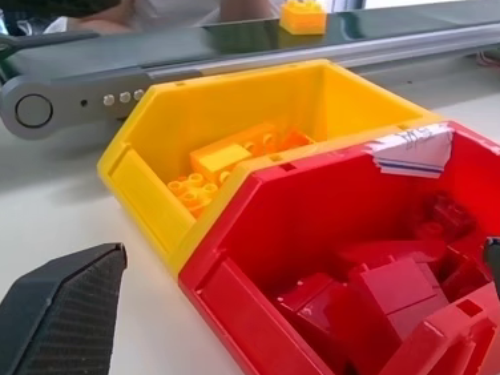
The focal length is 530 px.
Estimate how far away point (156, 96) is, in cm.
32.1
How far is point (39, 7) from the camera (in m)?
0.34
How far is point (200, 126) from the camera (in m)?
0.35
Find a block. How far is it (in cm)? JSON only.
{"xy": [303, 16], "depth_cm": 47.4}
